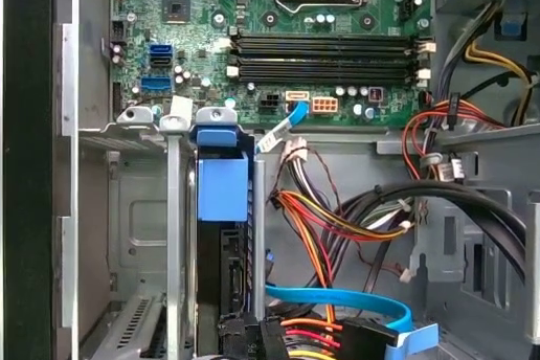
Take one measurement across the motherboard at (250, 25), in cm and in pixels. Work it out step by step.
True size ~ 24.4 cm
Edge pixels: (111, 25), (429, 25)
Size in pixels = 429 - 111 = 318 px
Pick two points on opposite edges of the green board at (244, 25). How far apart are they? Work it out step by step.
True size ~ 23.4 cm
Edge pixels: (124, 25), (426, 25)
Size in pixels = 426 - 124 = 302 px
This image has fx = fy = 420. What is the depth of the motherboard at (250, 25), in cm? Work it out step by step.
Distance = focal length * true size / size in pixels = 420 * 24.4 / 318 = 32.2 cm
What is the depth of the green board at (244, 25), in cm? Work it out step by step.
Distance = focal length * true size / size in pixels = 420 * 23.4 / 302 = 32.5 cm
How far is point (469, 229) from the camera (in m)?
0.33
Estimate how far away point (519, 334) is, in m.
0.23
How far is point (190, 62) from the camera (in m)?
0.32
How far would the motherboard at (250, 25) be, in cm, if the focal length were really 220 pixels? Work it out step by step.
Distance = focal length * true size / size in pixels = 220 * 24.4 / 318 = 16.9 cm
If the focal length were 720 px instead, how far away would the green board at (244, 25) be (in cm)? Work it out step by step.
Distance = focal length * true size / size in pixels = 720 * 23.4 / 302 = 55.8 cm
